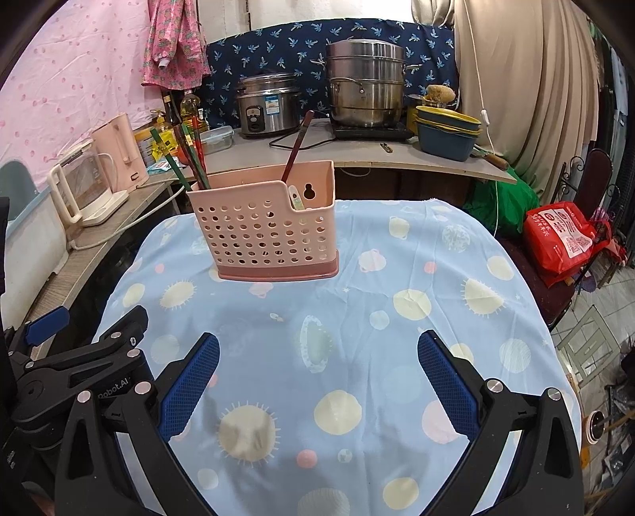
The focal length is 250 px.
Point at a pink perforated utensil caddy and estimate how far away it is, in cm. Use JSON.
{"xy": [256, 237], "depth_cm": 30.2}
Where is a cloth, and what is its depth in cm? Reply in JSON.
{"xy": [318, 412], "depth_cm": 21.2}
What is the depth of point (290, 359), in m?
0.259
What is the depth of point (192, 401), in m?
0.072
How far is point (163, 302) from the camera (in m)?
0.325
